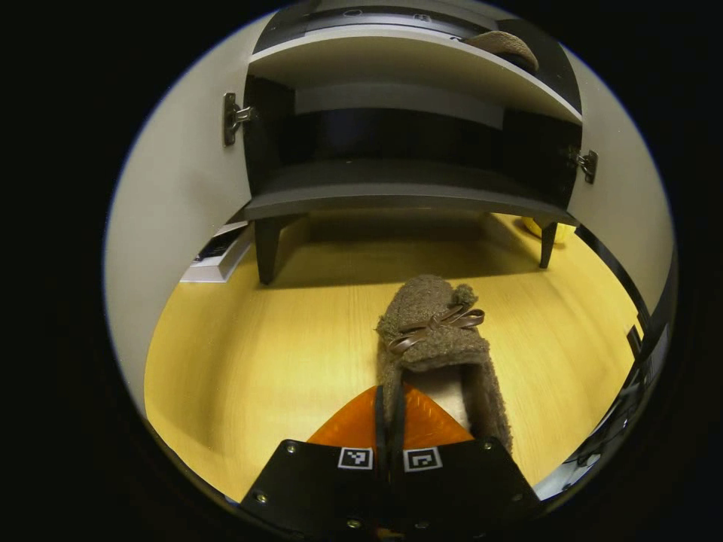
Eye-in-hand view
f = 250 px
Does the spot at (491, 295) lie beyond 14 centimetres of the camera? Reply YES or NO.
YES.
